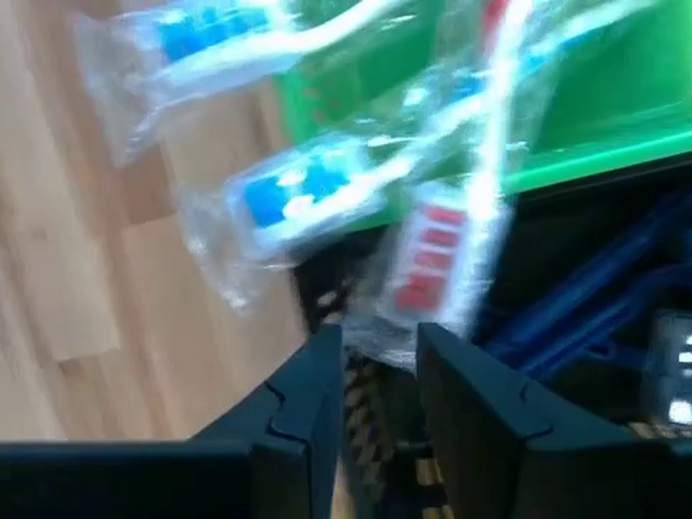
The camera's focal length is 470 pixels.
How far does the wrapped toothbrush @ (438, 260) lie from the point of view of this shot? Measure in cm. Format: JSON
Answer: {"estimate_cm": 11.6}
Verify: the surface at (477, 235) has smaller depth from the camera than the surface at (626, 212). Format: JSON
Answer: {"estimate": true}
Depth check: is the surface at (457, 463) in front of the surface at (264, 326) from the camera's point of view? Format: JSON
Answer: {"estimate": true}
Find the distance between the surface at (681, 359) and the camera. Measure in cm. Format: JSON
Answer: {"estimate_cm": 16.4}
